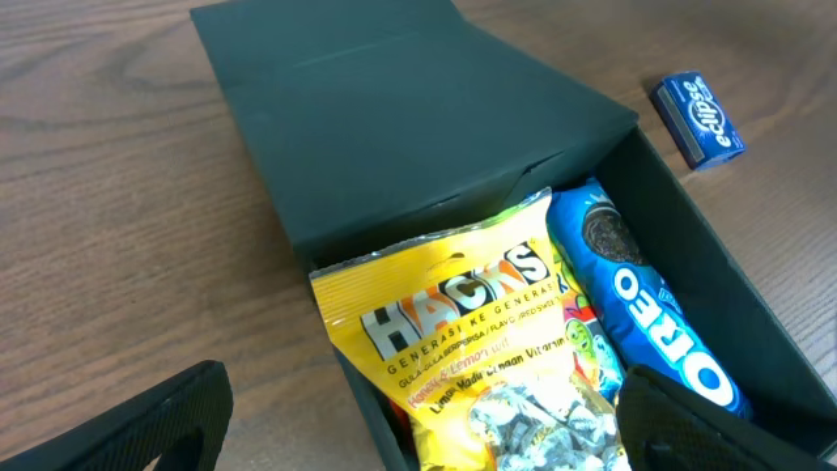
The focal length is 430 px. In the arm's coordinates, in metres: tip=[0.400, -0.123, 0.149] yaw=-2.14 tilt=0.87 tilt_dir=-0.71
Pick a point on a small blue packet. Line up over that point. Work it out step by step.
Small blue packet: at (655, 339)
Spot straight below the gripper: (389, 398)
Gap right in the image ≈ 0.149 m
Gap up in the image ≈ 0.032 m
Image right, in the arm's axes = (cos(yaw), sin(yaw)) = (cos(-2.14), sin(-2.14)) = (-0.539, -0.842)
Image up, in the arm's axes = (-sin(yaw), cos(yaw)) = (0.842, -0.539)
Move = gap right × image right + gap up × image up = 0.149 × (-0.539, -0.842) + 0.032 × (0.842, -0.539) = (-0.053, -0.143) m
New position = tip + move = (0.400, -0.123) + (-0.053, -0.143) = (0.347, -0.266) m
Length of the move = √((-0.053)² + (-0.143)²) = 0.153 m
Lined up before moving (within 0.02 m)? 0.153 ≥ 0.02, so no
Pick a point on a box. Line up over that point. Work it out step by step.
Box: at (411, 124)
Spot straight below the gripper: (389, 398)
Gap right in the image ≈ 0.009 m
Gap up in the image ≈ 0.146 m
Image right, in the arm's axes = (cos(yaw), sin(yaw)) = (cos(-2.14), sin(-2.14)) = (-0.539, -0.842)
Image up, in the arm's axes = (-sin(yaw), cos(yaw)) = (0.842, -0.539)
Move = gap right × image right + gap up × image up = 0.009 × (-0.539, -0.842) + 0.146 × (0.842, -0.539) = (0.118, -0.086) m
New position = tip + move = (0.400, -0.123) + (0.118, -0.086) = (0.518, -0.209) m
Length of the move = √(0.118² + (-0.086)²) = 0.146 m
Lined up before moving (within 0.02 m)? 0.146 ≥ 0.02, so no
